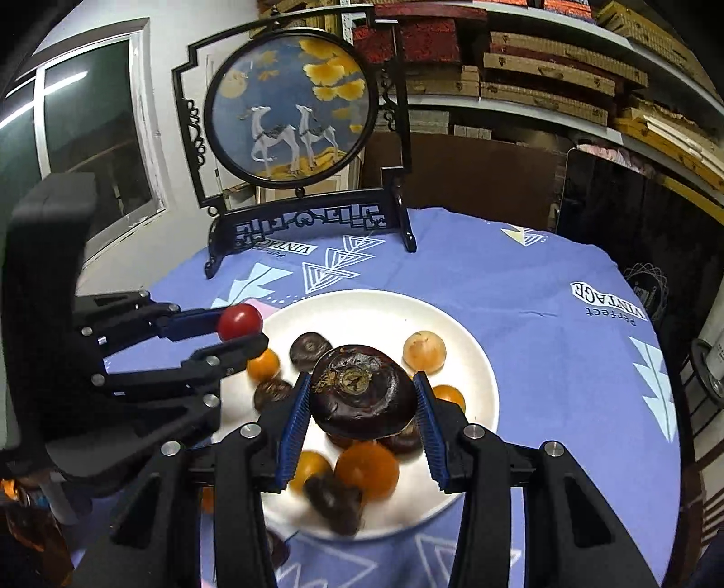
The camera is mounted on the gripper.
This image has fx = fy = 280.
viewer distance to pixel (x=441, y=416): 3.4 inches
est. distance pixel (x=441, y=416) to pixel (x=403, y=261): 14.9 inches
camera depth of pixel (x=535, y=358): 10.3 inches
